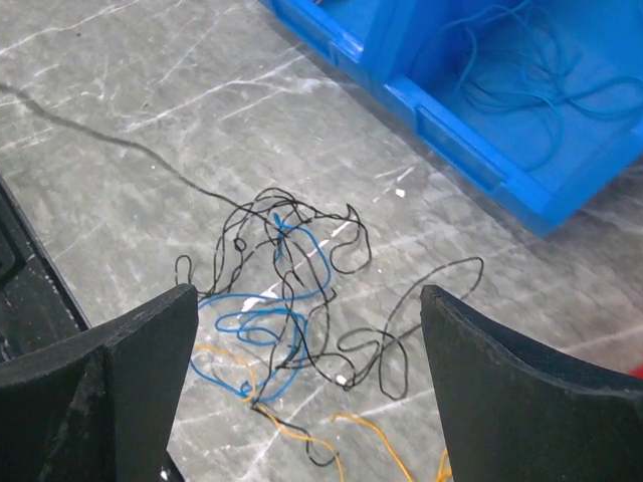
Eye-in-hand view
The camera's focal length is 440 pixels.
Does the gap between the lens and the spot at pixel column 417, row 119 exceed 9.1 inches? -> Yes
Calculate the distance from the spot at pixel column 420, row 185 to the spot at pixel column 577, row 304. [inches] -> Approx. 5.3 inches
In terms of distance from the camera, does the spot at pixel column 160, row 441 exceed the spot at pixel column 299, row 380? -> No
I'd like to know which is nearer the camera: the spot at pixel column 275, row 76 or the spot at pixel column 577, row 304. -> The spot at pixel column 577, row 304
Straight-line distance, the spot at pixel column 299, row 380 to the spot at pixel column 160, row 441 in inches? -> Approx. 8.1 inches
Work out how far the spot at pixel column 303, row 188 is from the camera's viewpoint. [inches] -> Approx. 13.5 inches
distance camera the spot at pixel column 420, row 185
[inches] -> Approx. 12.8 inches
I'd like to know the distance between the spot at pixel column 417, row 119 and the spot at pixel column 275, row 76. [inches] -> Approx. 5.6 inches
